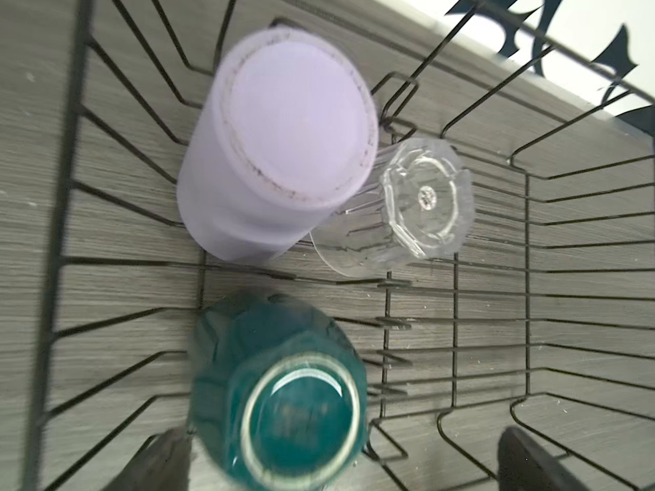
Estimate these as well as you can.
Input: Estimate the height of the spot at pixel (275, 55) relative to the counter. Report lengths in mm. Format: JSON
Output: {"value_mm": 156}
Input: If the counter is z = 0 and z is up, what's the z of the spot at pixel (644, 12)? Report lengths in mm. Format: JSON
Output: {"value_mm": 94}
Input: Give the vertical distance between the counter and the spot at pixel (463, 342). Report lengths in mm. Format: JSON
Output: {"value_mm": 0}
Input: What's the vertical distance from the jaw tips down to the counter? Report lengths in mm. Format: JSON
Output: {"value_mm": 177}
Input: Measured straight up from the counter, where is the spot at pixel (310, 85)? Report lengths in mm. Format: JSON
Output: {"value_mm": 157}
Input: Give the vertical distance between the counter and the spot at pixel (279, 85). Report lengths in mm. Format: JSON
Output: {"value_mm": 156}
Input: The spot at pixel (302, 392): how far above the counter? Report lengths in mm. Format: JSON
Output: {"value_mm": 139}
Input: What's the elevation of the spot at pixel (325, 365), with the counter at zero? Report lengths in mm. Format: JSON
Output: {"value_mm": 140}
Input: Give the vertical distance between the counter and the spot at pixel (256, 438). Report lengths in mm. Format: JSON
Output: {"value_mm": 138}
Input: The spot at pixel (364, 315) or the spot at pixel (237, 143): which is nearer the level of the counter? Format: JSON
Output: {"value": "spot at pixel (364, 315)"}
